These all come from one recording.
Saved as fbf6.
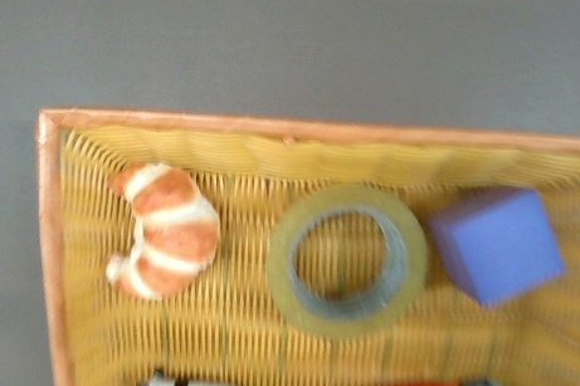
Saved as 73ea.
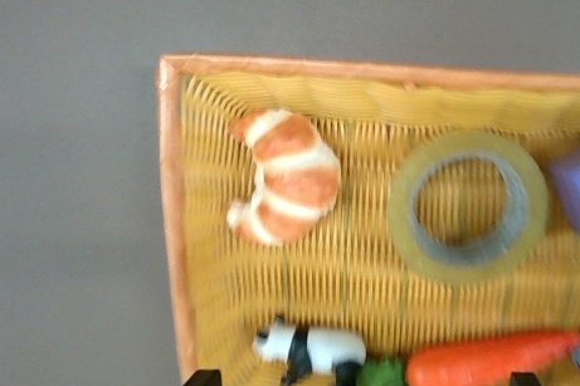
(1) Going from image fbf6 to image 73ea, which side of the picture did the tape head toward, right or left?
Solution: right
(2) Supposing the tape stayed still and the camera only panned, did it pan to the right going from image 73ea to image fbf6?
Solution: yes
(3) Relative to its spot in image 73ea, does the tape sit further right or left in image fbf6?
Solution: left
